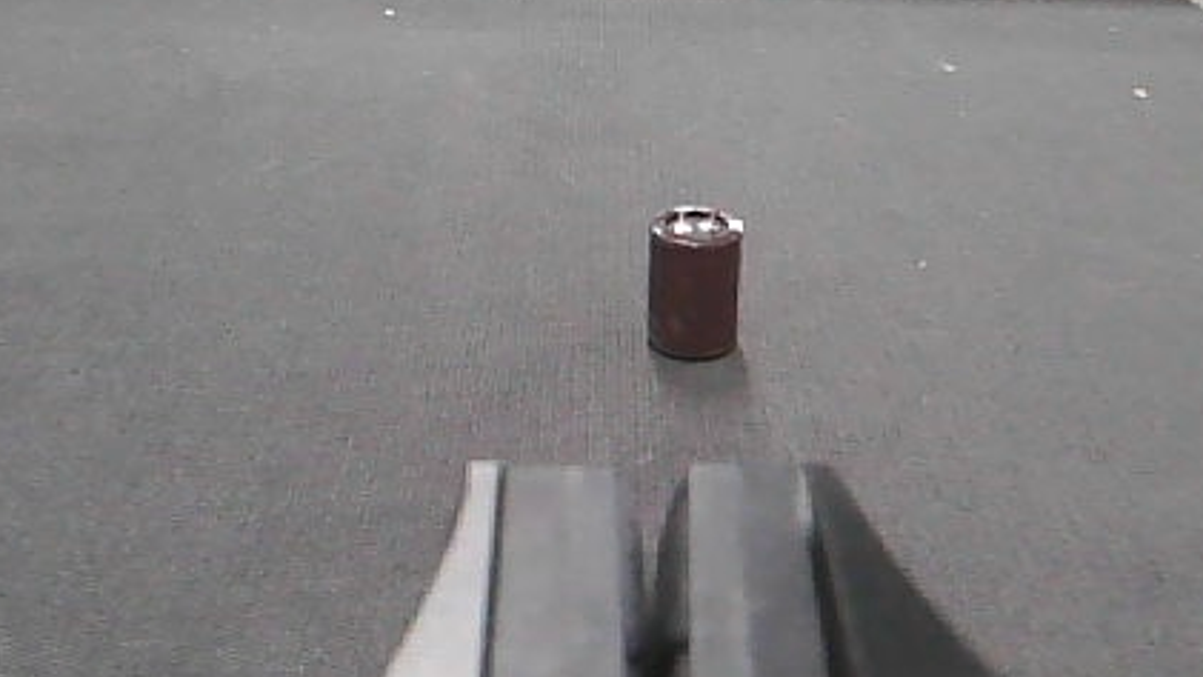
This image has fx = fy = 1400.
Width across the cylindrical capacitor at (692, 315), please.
Something like 2.8 cm.

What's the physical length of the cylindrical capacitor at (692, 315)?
It measures roughly 4.8 cm.

